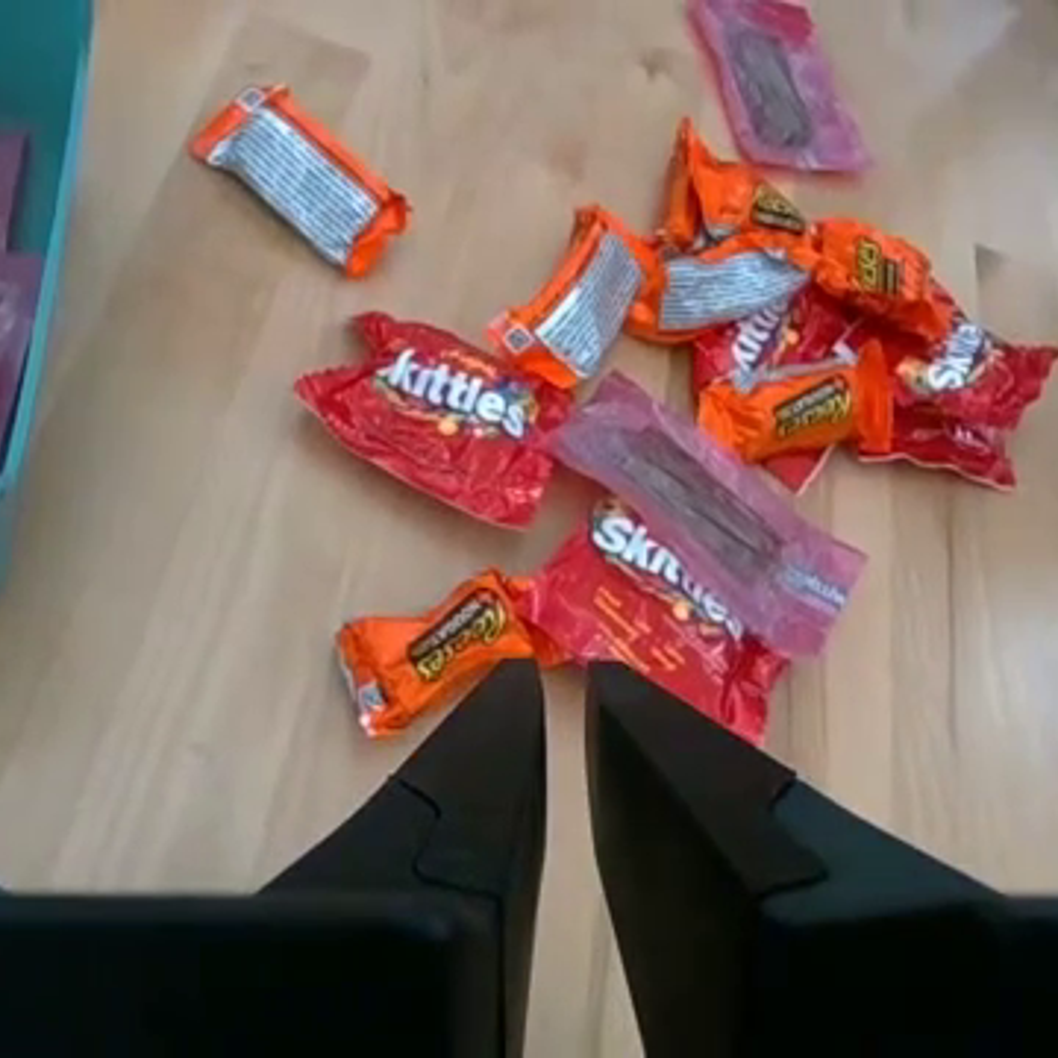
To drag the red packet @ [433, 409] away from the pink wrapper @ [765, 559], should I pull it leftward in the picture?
yes
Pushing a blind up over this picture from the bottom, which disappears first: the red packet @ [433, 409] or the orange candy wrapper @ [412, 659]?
the orange candy wrapper
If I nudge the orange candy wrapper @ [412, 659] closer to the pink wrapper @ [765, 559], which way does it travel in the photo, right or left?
right
